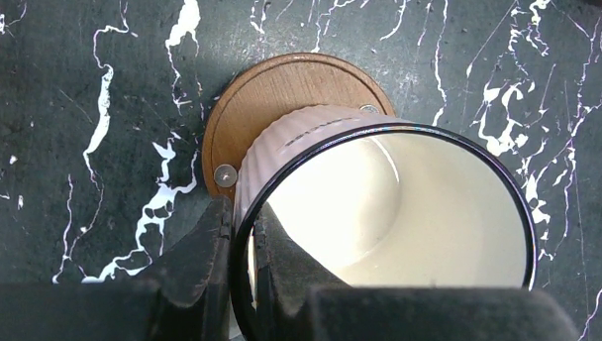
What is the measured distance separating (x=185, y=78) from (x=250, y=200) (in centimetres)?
12.5

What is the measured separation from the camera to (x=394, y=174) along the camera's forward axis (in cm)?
20.7

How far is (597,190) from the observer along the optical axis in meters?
0.280

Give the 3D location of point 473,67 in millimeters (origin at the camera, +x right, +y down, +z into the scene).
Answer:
(95, -57, 249)

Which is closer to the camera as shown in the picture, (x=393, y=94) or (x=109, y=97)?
(x=109, y=97)

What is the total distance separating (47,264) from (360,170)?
0.592 ft

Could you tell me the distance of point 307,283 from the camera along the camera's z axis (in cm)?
7.9

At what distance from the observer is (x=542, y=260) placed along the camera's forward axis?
284mm

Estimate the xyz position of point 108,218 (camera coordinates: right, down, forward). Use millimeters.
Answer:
(-108, 27, 229)

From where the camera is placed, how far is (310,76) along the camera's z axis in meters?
0.207

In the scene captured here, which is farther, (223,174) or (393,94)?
(393,94)

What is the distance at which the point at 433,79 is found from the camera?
0.246m

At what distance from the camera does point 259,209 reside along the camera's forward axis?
11.8 centimetres

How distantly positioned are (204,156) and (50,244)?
0.107 metres

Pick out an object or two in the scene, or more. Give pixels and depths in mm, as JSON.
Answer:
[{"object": "cup", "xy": [392, 204], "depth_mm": 208}]

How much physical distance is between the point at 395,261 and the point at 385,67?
10.6cm

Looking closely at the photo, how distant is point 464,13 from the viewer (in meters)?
0.241

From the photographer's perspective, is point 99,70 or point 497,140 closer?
point 99,70
